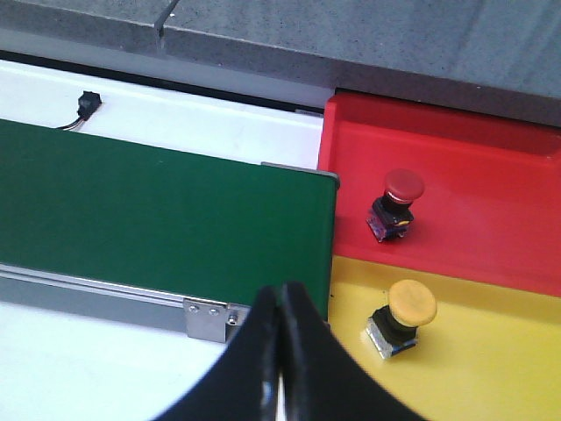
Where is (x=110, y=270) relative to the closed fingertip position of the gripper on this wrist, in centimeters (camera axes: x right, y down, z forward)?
(-13.2, 2.2, 21.9)

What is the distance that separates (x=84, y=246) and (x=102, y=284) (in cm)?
3.7

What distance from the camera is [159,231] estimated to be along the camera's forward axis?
0.362m

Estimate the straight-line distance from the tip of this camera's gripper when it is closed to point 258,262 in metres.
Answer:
0.237

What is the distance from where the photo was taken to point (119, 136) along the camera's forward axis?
52.2 cm

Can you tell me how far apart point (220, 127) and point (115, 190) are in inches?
7.85

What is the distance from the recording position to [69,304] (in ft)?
1.271

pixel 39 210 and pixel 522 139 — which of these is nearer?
pixel 39 210

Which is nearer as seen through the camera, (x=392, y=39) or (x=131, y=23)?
(x=131, y=23)

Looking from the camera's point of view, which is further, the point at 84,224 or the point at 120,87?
the point at 120,87

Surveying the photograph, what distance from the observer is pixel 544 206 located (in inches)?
20.38

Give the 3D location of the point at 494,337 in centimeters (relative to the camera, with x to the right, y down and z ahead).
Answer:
(20.1, 12.7, 40.3)

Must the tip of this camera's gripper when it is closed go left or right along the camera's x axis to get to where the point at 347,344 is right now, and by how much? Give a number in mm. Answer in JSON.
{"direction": "right", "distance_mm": 60}

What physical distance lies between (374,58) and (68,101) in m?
0.384

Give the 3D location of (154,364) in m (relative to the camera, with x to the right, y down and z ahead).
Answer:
(-0.103, 0.137, 0.362)

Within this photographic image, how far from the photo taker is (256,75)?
55.4 centimetres

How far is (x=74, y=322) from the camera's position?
378 mm

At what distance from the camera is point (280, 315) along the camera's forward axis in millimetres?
95

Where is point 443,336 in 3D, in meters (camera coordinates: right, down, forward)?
(0.152, 0.125, 0.400)

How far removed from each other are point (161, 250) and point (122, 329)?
87 mm

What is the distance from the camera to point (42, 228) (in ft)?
1.157

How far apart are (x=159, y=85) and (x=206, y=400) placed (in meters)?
0.578

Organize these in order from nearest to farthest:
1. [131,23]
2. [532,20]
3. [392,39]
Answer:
[131,23] → [392,39] → [532,20]

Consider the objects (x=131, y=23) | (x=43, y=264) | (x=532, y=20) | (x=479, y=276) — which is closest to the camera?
(x=43, y=264)

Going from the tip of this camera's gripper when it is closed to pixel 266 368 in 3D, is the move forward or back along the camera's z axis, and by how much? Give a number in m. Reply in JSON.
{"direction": "back", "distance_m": 0.041}

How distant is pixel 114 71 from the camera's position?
0.586 m

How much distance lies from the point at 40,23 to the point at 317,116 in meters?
0.360
